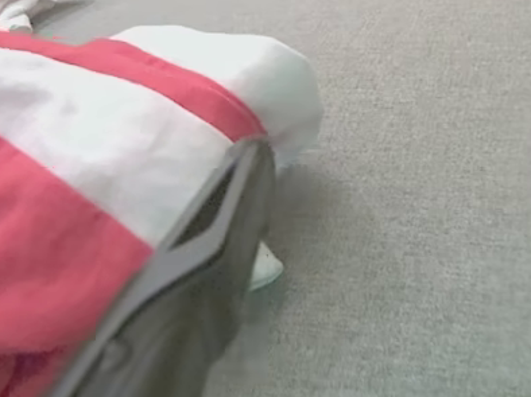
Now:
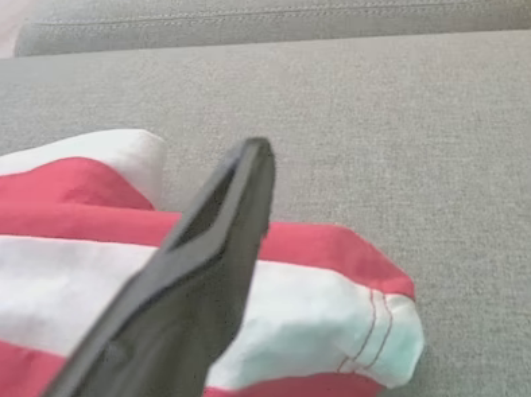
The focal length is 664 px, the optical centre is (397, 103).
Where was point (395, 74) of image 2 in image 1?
out of view
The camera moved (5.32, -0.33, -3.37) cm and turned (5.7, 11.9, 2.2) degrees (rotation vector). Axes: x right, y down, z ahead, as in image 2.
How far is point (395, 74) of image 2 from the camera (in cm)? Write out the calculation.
Match in image 1: out of view, so can't triangulate
Depth ~ 39.9 cm
